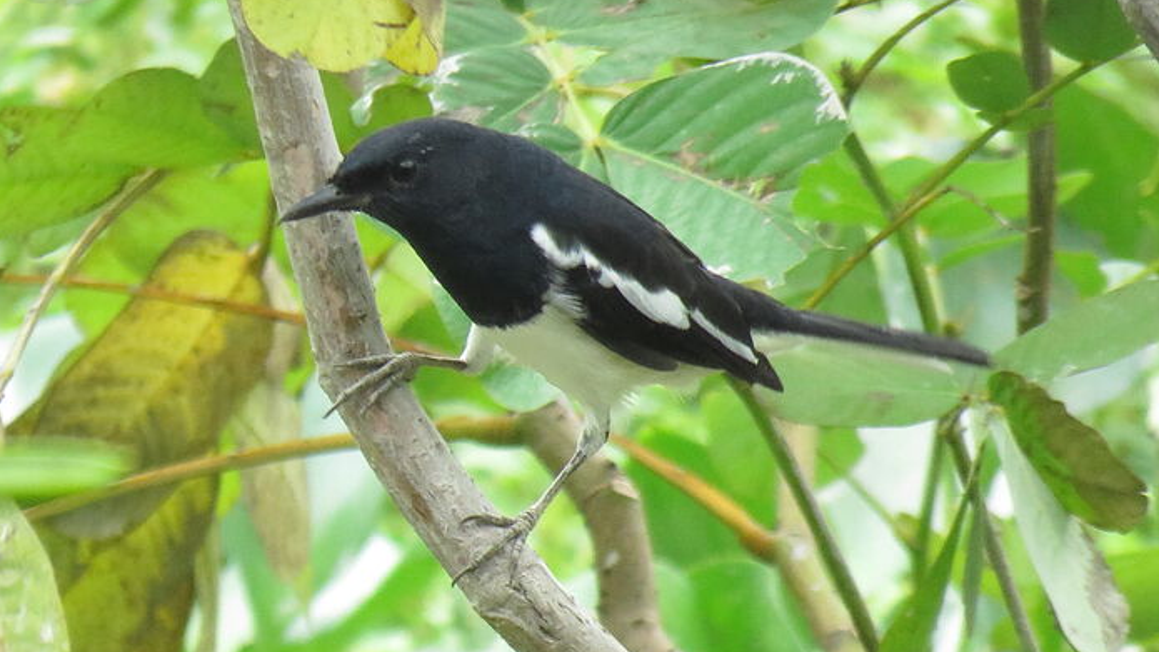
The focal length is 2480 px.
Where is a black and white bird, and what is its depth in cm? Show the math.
Pixel: (567, 274)
Endpoints: (332, 179), (983, 364)
Size in the image = √((983 − 332)² + (364 − 179)²) = 677 px
Real size ≈ 19.0 cm
Depth = focal length × real size / size in the image = 2480 × 19.0 / 677 = 69.6 cm
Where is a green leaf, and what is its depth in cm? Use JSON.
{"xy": [1066, 559], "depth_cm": 53.7}
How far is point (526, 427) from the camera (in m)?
0.721
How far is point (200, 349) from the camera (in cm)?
67.0
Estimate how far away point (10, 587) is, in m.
0.510
